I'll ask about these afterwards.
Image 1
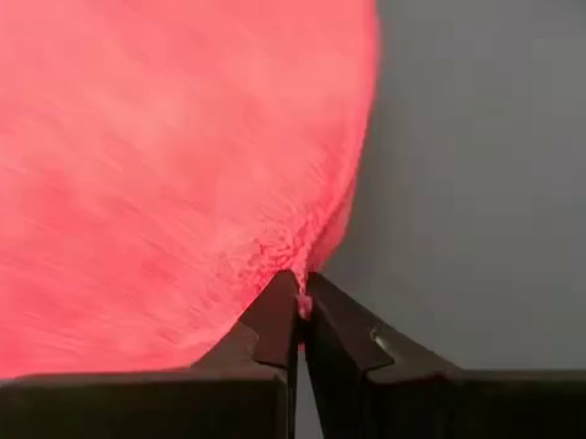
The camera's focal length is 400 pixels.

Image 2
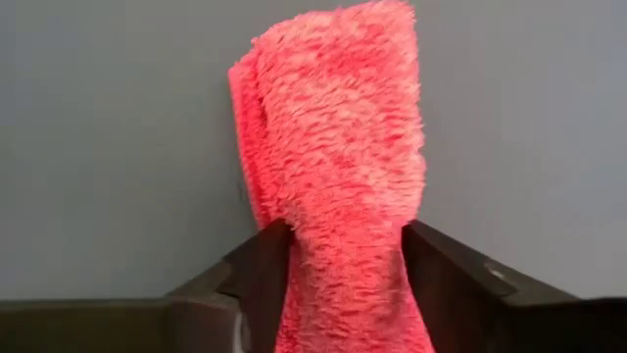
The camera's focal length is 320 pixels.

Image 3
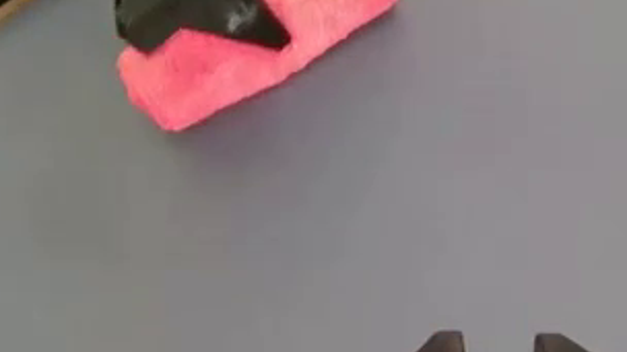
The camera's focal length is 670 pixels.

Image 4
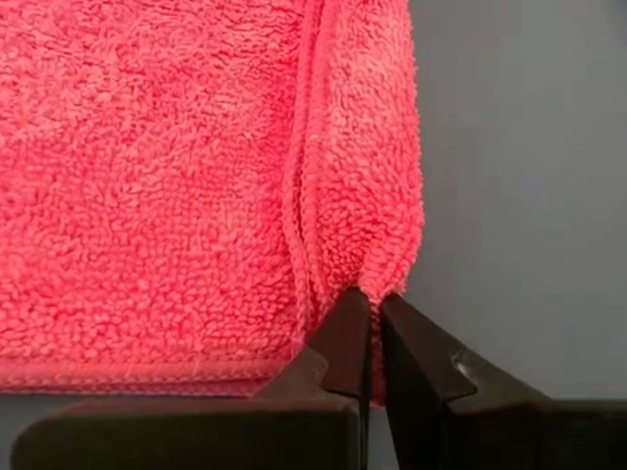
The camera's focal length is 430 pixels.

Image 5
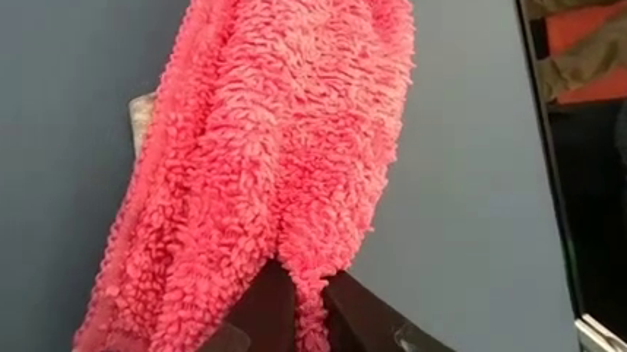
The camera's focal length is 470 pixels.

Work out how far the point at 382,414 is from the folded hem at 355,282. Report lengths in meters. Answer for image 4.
Approximately 0.041 m.
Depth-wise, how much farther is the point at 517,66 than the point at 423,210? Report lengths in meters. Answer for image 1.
Approximately 0.062 m.
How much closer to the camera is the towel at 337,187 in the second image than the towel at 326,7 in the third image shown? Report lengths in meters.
0.318 m.
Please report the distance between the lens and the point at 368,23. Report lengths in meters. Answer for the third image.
Approximately 0.436 m.
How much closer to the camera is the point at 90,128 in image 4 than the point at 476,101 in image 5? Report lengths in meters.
0.140 m.
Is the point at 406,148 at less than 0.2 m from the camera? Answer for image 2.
Yes.
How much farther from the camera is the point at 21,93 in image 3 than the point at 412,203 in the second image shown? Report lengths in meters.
0.408 m.
